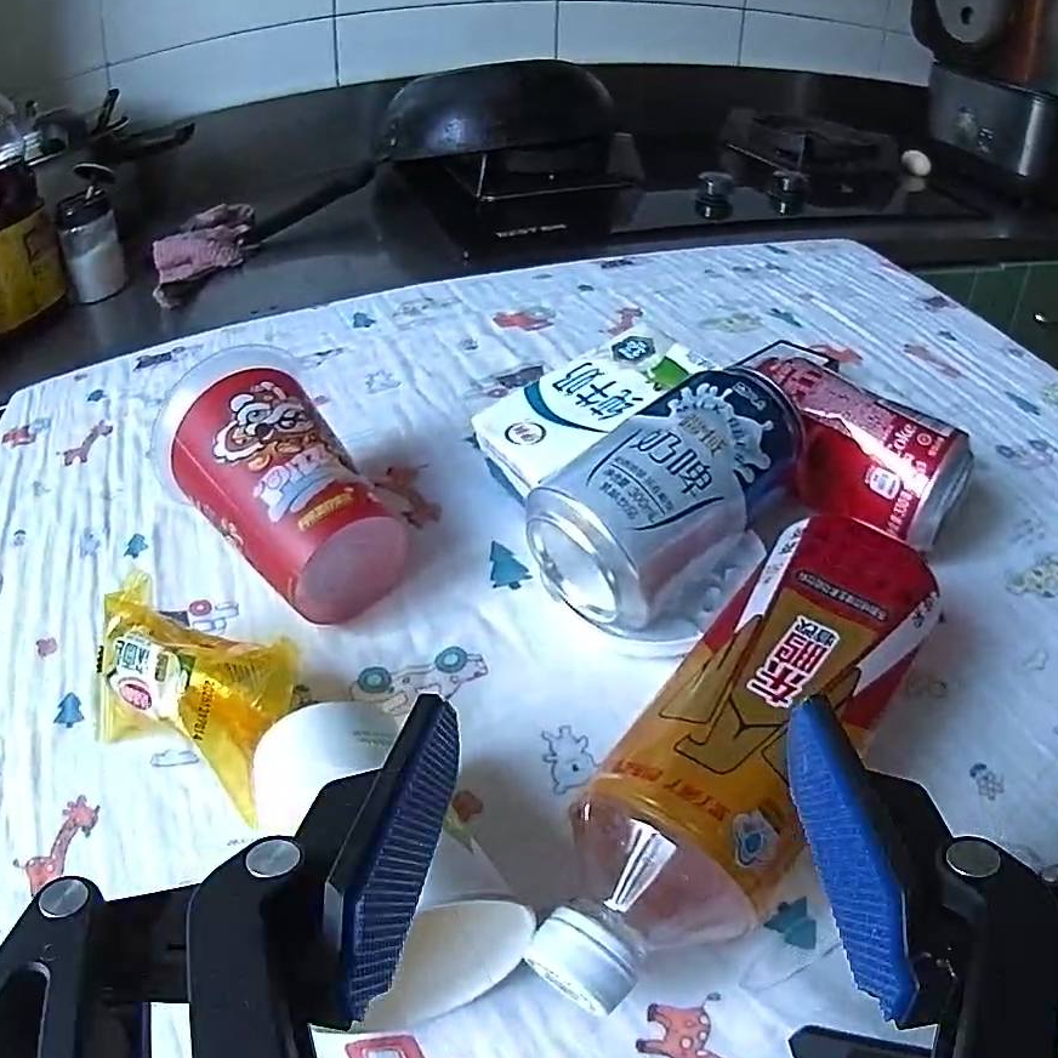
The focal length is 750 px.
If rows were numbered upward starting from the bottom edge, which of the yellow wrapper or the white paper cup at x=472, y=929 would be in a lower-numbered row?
The white paper cup.

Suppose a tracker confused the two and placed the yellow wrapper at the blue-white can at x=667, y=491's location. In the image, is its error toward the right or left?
Right.

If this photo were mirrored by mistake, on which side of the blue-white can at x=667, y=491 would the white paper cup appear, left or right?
Right.

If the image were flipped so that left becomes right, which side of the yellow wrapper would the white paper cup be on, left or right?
Left.

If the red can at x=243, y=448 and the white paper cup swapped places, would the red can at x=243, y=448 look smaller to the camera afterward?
No.

